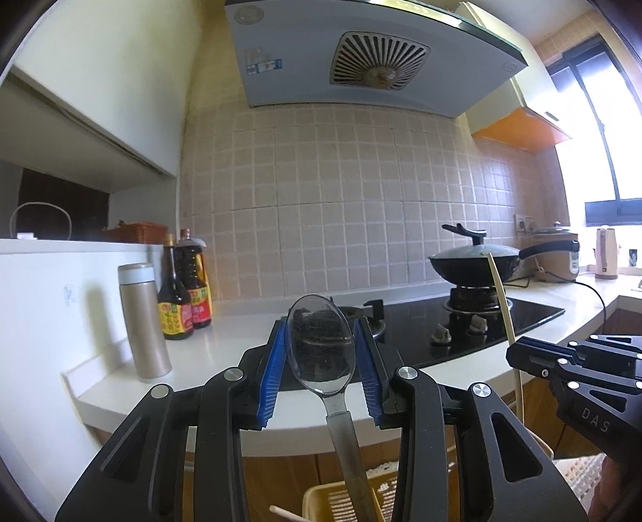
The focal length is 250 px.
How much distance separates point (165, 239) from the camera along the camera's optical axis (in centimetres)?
55.4

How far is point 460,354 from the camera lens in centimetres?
35.9

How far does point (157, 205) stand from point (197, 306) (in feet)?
1.351

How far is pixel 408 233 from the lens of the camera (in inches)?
34.26

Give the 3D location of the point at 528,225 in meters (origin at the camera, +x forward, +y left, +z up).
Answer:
(0.933, -1.047, 0.187)

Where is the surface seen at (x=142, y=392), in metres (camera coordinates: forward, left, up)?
(0.277, 0.280, -0.204)

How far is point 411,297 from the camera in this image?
2.795 feet

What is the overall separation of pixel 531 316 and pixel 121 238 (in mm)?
1124

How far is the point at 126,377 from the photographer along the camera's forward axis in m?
0.311

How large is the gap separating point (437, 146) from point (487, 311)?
0.696 m

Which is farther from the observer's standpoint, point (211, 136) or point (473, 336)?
point (211, 136)

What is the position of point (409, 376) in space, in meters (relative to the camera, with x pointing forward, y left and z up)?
(0.076, -0.030, -0.040)

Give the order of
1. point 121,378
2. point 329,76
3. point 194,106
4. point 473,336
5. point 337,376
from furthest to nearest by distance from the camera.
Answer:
point 194,106
point 329,76
point 473,336
point 121,378
point 337,376

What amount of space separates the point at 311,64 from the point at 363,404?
0.873 m

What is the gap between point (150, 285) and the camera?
339 mm

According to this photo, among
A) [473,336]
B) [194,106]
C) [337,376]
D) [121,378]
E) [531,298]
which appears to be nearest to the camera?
[337,376]

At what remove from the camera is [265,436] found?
0.232 metres

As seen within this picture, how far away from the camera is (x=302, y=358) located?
0.407ft

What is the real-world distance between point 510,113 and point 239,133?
3.449 ft

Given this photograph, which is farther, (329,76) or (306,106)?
(306,106)

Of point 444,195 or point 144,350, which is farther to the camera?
point 444,195

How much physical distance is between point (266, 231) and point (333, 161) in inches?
13.22

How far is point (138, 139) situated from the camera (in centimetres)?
47.3
